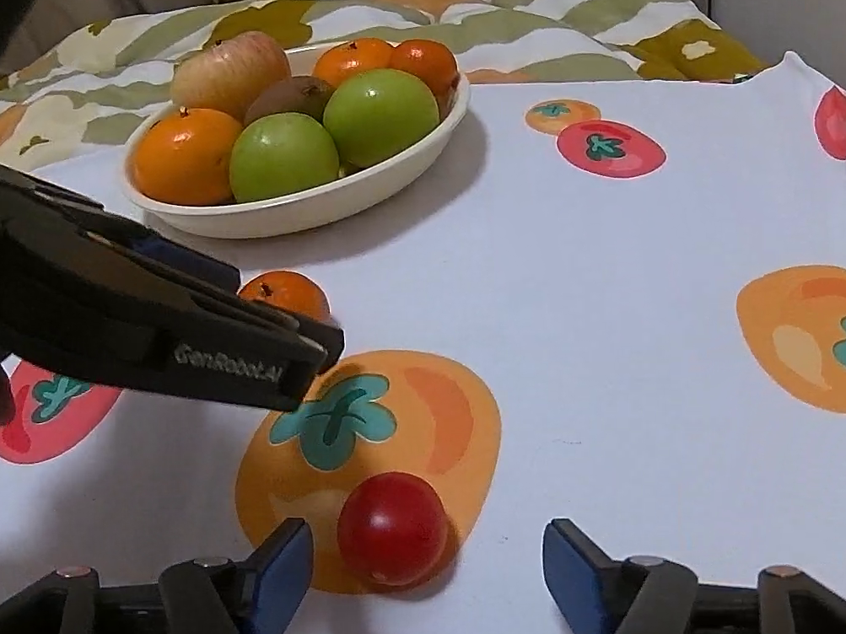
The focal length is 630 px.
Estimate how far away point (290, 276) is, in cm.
23.6
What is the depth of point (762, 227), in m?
0.269
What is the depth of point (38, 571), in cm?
19.4
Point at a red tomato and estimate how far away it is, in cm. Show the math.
Location: (393, 530)
Edges: (364, 481), (419, 586)
Span in pixels = sqrt((419 - 364)^2 + (586 - 481)^2) = 119 px
True span: about 3.4 cm
Depth = focal length * true span / span in pixels = 630 * 3.4 / 119 = 18.0 cm
